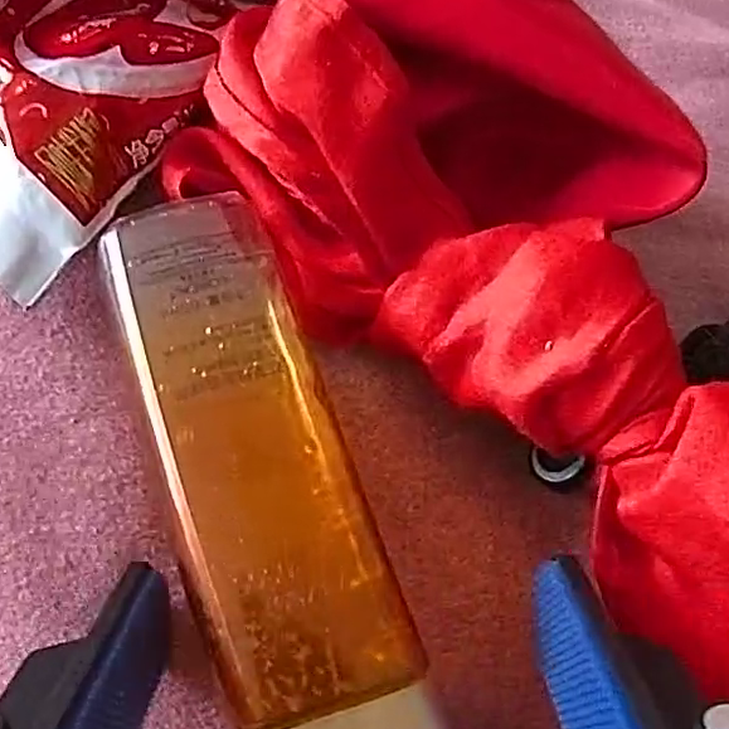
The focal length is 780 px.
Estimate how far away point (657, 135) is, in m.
0.118
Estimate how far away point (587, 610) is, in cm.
10.0
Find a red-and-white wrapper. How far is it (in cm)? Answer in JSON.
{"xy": [49, 108], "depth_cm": 13.2}
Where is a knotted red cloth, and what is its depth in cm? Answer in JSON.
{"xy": [476, 246], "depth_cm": 12.2}
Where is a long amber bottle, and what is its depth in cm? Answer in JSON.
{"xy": [275, 497], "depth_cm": 10.8}
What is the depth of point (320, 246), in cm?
12.9
